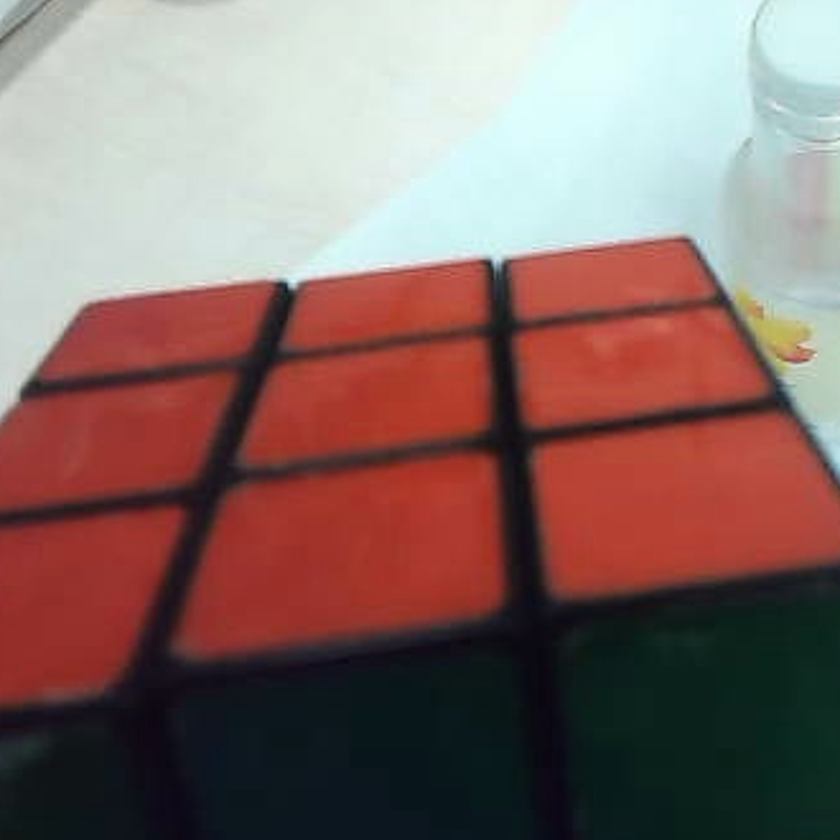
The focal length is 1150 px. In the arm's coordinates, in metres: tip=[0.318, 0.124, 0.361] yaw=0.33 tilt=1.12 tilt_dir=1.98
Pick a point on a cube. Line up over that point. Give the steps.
Cube: pixel (395, 479)
Where the gripper would land: (458, 747)
Gap right in the picture ≈ 0.002 m
Gap up in the picture ≈ 0.011 m
Picture right, in the arm's axes = (cos(yaw), sin(yaw)) = (cos(0.33), sin(0.33)) = (0.946, 0.324)
Picture up, in the arm's axes = (-sin(yaw), cos(yaw)) = (-0.324, 0.946)
Move = gap right × picture right + gap up × picture up = 0.002 × (0.946, 0.324) + 0.011 × (-0.324, 0.946) = (-0.002, 0.011) m
New position = tip + move = (0.318, 0.124) + (-0.002, 0.011) = (0.316, 0.135) m
Distance to move = √((-0.002)² + 0.011²) = 0.011 m
Already lined up (within 0.02 m)? 0.011 < 0.02, so yes
